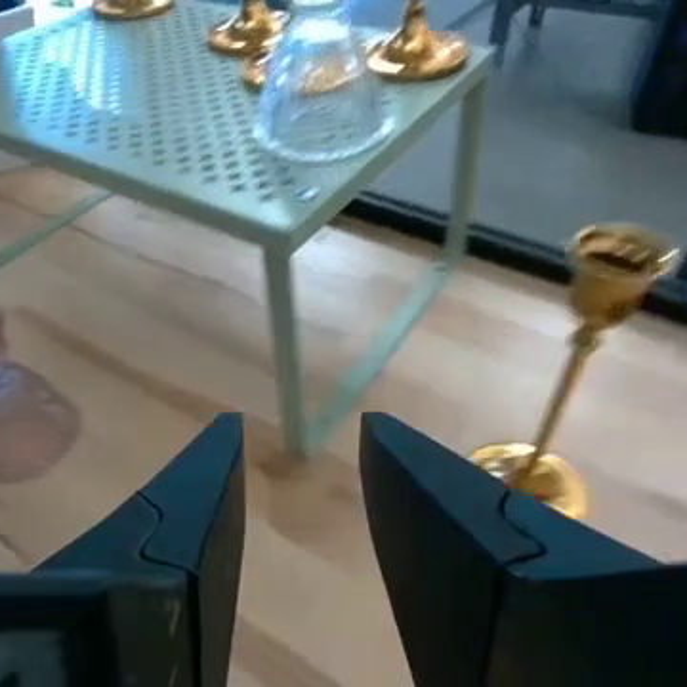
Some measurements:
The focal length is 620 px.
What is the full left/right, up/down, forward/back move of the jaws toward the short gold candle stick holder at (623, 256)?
4.7 in right, 0.2 in up and 4.8 in forward
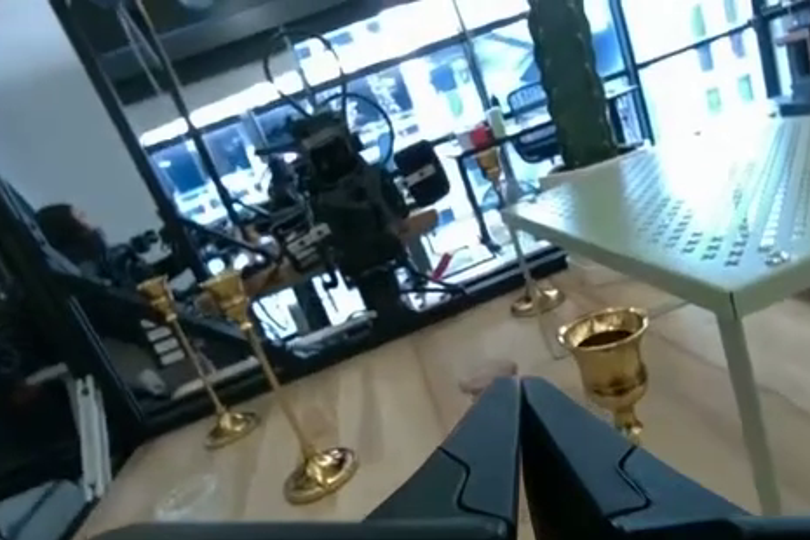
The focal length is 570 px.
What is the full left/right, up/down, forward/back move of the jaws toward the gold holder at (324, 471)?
5.4 in left, 9.4 in down and 11.9 in forward
